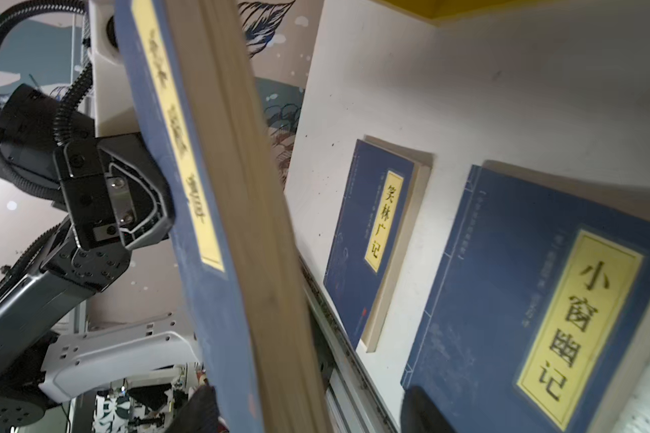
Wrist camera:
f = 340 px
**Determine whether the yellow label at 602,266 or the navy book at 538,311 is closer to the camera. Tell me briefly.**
The yellow label sits closer.

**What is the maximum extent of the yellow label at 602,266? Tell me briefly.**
around 9.0 centimeters

